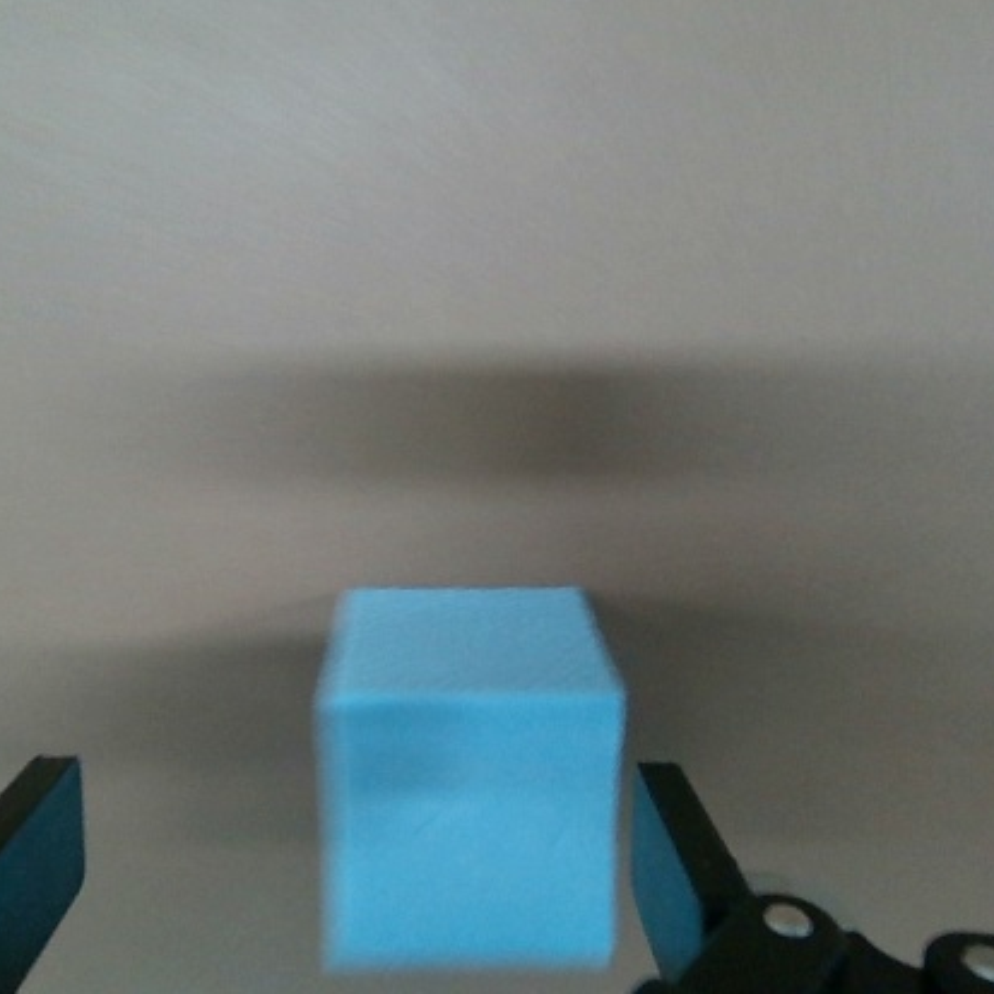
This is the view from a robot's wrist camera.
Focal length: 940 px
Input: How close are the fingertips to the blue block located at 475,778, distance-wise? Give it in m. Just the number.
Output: 0.022
